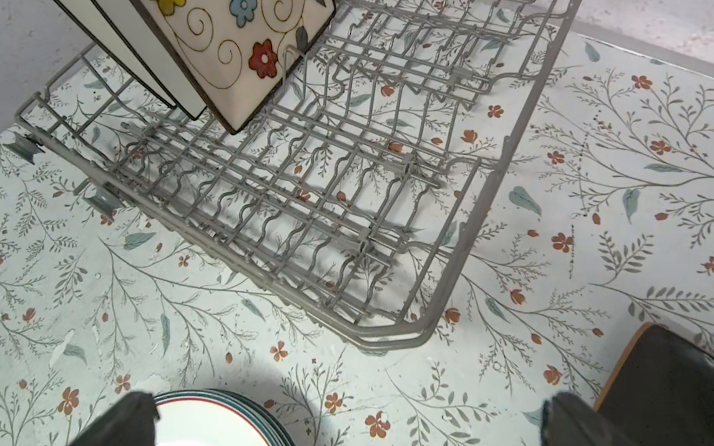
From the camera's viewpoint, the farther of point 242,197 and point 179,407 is point 242,197.
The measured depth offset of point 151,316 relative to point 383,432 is 6 cm.
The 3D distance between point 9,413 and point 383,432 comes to 31 cm.
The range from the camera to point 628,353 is 29 cm.
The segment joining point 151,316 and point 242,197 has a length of 13 cm.
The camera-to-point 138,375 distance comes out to 36 cm.
